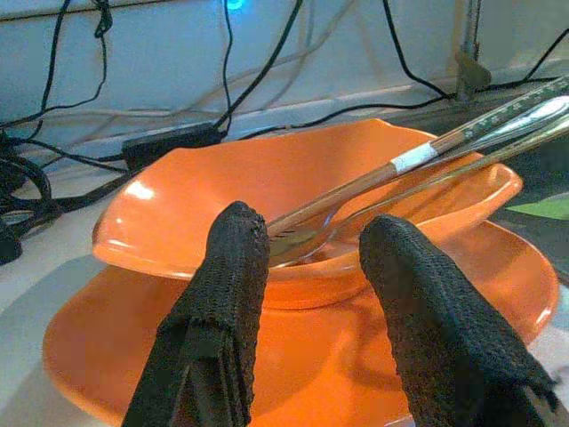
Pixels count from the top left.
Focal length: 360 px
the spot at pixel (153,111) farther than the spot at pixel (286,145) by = 24.1 cm
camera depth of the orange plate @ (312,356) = 15.5 cm
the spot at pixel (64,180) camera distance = 46.9 cm
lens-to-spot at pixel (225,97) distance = 52.2 cm
